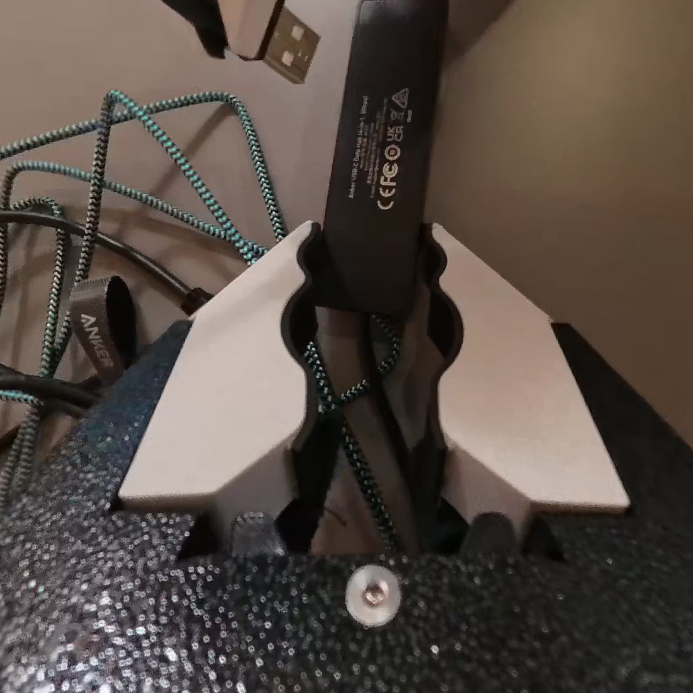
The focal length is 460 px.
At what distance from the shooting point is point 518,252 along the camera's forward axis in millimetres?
143

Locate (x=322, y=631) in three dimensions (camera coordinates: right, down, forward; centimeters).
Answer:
(-0.2, 2.8, 5.2)

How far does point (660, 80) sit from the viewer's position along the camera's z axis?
12.9cm

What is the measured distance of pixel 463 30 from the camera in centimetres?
14.4

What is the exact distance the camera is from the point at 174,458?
0.07 metres

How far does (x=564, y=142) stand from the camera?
0.450 ft

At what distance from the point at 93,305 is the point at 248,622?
0.14 m

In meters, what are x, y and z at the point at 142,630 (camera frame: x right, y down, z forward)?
(-0.020, 0.028, 0.053)

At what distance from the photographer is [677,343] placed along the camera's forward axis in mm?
132

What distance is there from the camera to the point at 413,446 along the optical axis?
0.15 meters

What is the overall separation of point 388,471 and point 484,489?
0.290 feet

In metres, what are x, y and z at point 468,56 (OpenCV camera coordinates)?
(0.043, -0.101, 0.144)

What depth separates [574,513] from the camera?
6.5 cm

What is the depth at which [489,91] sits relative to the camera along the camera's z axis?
0.468ft
